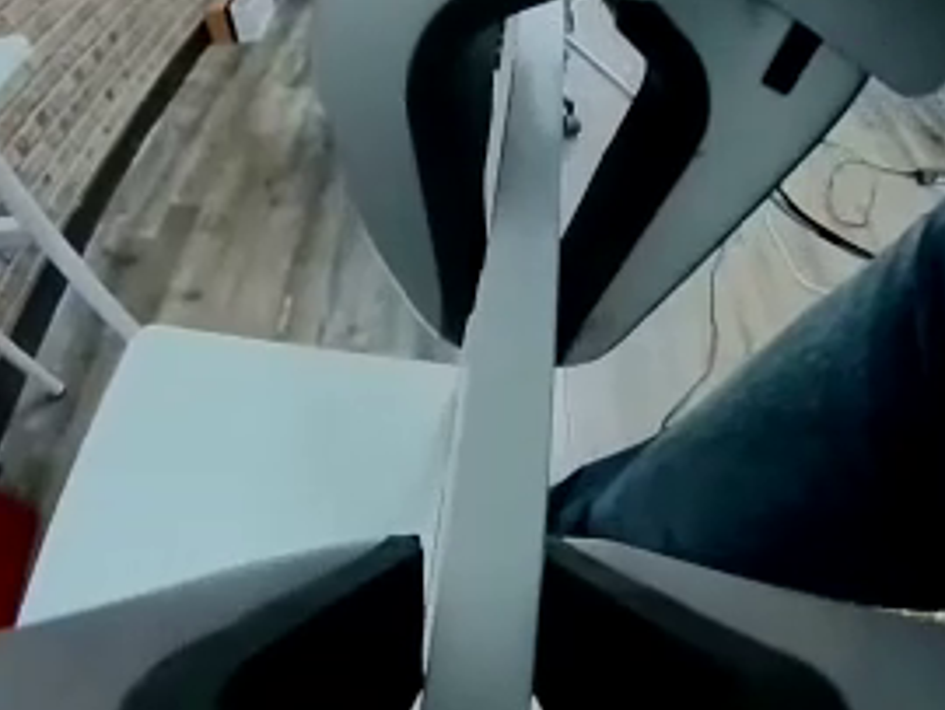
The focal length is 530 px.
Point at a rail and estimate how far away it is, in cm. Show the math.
Position in the image: (495, 393)
Edge pixels: (440, 524), (545, 531)
Size in pixels = sqrt((545 - 440)^2 + (531 - 524)^2) = 105 px
Actual size: about 1.8 cm
Depth = focal length * actual size / size in pixels = 530 * 1.8 / 105 = 9.1 cm
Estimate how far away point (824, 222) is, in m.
1.301
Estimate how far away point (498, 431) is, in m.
0.095
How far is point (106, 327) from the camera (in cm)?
105.9
